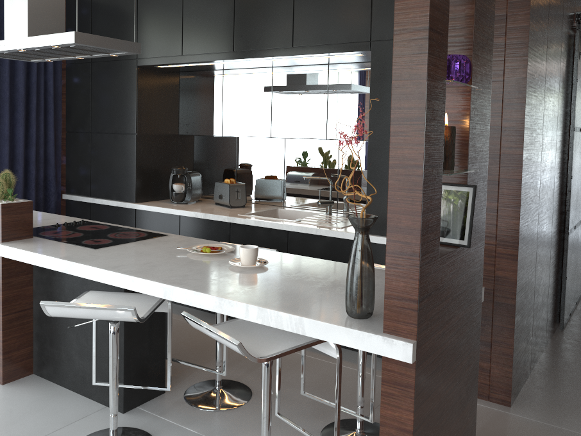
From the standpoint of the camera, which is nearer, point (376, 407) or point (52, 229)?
point (376, 407)

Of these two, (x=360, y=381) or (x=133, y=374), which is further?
(x=133, y=374)

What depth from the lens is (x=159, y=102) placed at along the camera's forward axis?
184 inches

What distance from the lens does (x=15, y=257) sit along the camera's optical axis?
2.84 metres

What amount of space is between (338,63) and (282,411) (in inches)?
92.7

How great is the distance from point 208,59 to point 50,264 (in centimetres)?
198

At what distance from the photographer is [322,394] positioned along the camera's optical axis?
3.08 metres

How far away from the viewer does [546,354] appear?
146 inches

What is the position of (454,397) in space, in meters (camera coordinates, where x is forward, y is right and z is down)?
(2.13, 0.59, 0.64)

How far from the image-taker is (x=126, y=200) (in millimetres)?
4660

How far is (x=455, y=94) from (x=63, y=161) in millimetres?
4065

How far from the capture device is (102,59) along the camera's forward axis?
183 inches

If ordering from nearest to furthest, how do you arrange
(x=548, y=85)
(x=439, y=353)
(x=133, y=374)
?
(x=439, y=353)
(x=133, y=374)
(x=548, y=85)

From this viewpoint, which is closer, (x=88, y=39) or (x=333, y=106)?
(x=88, y=39)

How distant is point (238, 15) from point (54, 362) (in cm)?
246

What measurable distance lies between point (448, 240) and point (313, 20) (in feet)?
6.60

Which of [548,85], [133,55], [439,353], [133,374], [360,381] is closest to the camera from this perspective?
[439,353]

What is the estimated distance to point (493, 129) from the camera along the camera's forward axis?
9.37 ft

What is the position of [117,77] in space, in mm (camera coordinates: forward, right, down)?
(4574, -1432, -1154)

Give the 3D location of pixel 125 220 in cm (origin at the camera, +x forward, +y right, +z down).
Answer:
(469, -136, 2)

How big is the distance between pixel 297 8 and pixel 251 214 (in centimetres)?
151

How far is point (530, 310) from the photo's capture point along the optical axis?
3.25 metres

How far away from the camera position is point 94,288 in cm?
284
